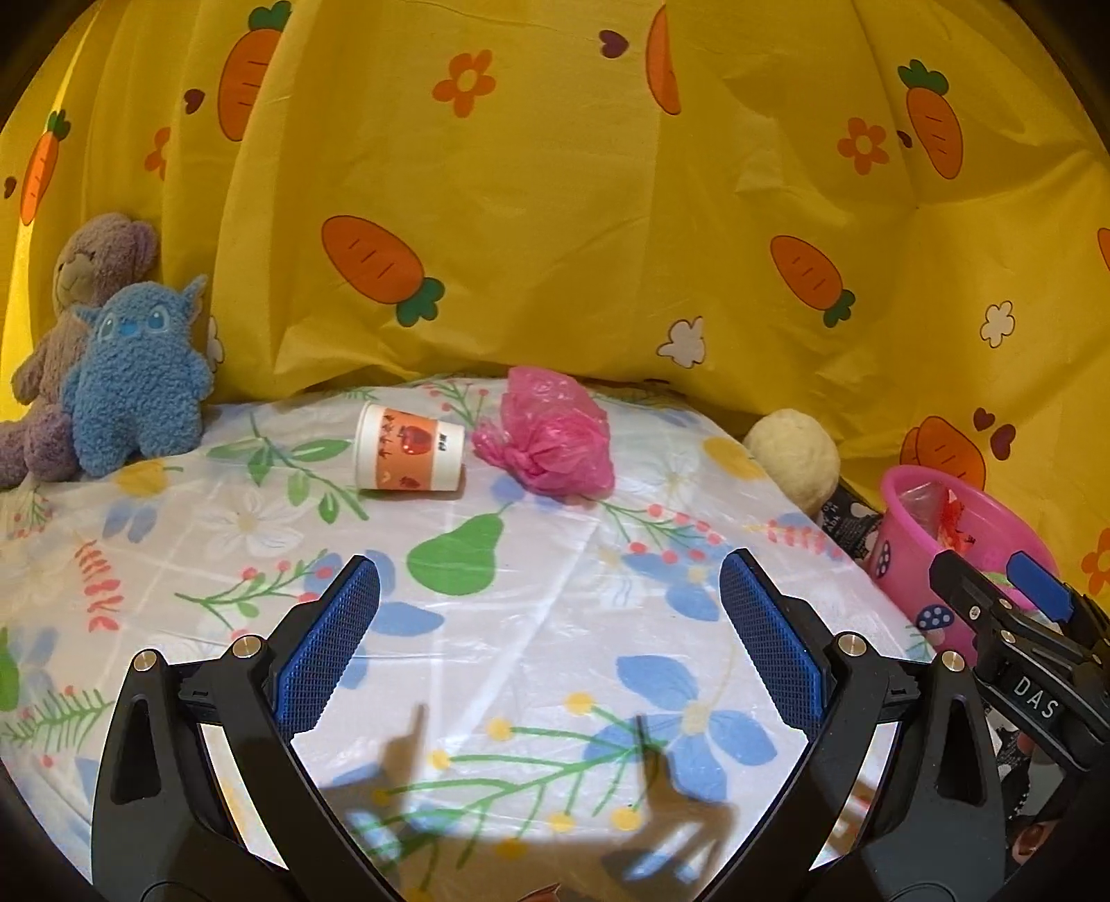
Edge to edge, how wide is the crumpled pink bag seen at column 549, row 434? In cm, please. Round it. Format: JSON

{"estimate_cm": 11}

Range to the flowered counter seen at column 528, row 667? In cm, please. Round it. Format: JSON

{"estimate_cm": 20}

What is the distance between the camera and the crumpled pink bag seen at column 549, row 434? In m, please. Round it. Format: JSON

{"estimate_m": 0.32}

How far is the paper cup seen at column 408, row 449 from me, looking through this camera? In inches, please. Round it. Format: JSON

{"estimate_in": 12}

